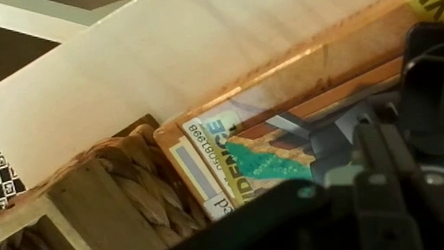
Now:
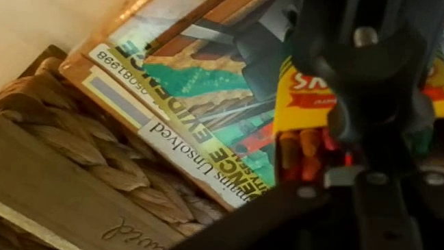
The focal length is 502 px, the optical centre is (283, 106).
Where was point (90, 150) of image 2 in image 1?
[159, 210]
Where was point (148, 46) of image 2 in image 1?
[233, 128]
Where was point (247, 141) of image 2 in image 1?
hidden
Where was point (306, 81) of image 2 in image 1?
hidden
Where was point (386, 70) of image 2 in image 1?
moved
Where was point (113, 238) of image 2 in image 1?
out of view
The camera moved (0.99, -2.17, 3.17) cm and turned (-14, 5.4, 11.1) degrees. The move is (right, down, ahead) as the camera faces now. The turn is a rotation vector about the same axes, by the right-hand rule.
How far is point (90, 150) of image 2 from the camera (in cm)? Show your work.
In image 1: (159, 210)
Lens distortion: small
With the camera's turn undone = (159, 210) rotated by (14, -5.4, -11.1) degrees = (122, 114)
Parallax in y = 114 - 150 = -36 px
Pixels from centre = 114 - 106 = 8 px
Depth = (focal length * move down - pixels from centre * move ahead) / parallax = (502 * (-2.17) - 8 * 3.17) / (-36) = (-1089.34 - 25.36) / (-36) = -1114.7 / (-36) = 31.0 cm
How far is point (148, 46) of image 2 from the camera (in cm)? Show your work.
In image 1: (233, 128)
Lens distortion: small
With the camera's turn undone = (233, 128) rotated by (14, -5.4, -11.1) degrees = (177, 18)
Parallax in x = 177 - 148 = 29 px
Pixels from centre = 177 - 283 = -106 px
Depth = (focal length * move right - pixels from centre * move ahead) / parallax = (502 * 0.99 - (-106) * 3.17) / 29 = (496.98 - (-336.02)) / 29 = 833 / 29 = 28.7 cm
